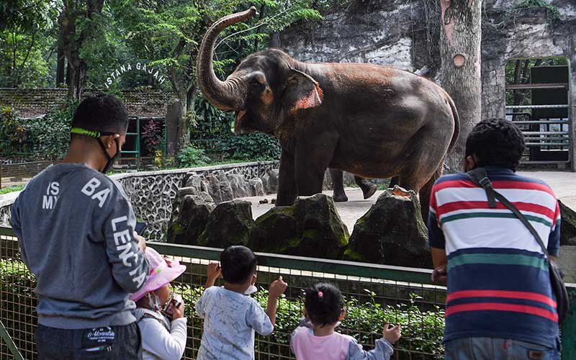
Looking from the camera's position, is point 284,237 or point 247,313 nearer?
point 247,313

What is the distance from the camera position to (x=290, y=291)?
3.30m

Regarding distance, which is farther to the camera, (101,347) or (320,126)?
(320,126)

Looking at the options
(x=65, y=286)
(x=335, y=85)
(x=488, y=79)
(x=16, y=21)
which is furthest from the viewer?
(x=488, y=79)

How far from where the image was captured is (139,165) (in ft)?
53.7

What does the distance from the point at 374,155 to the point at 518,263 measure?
14.8 ft

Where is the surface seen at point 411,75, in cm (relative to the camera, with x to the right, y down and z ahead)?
(128, -108, 686)

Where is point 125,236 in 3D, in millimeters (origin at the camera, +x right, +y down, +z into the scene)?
(-539, 188, 2205)

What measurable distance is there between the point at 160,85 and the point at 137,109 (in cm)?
273

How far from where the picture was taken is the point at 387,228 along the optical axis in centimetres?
507

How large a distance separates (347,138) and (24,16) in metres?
6.10

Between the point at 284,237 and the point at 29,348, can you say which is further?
the point at 284,237

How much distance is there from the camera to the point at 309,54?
19359 mm

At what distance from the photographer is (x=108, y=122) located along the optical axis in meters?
2.37

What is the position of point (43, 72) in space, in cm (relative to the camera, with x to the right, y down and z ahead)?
(-1212, -534, 3294)

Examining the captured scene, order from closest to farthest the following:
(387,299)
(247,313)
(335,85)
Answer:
1. (247,313)
2. (387,299)
3. (335,85)

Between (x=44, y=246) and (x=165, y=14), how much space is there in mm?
16909

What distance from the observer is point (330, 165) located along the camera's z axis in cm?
678

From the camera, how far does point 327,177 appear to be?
16.1 meters

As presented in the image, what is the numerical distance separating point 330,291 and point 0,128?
2417 cm

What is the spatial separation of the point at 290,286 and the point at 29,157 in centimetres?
2194

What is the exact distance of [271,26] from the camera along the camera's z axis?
62.6ft

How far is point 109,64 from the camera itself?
2458 centimetres
